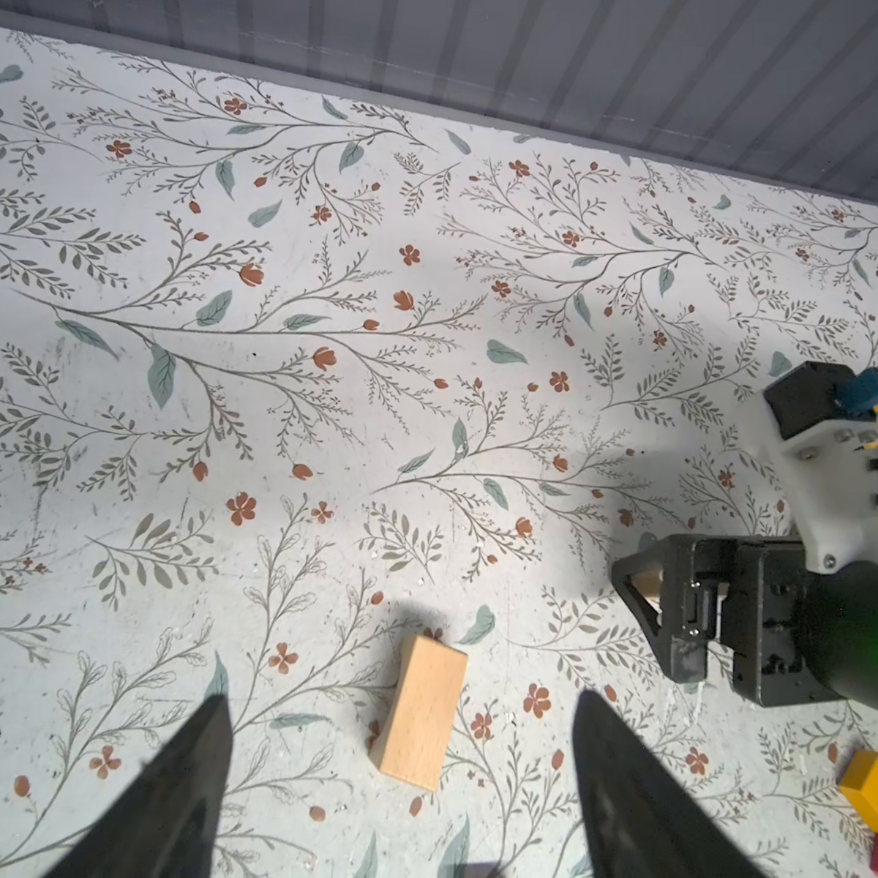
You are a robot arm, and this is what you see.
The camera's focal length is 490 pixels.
| the block at [413, 742] est. width | 3 cm |
| the block at [413, 742] depth value | 24 cm |
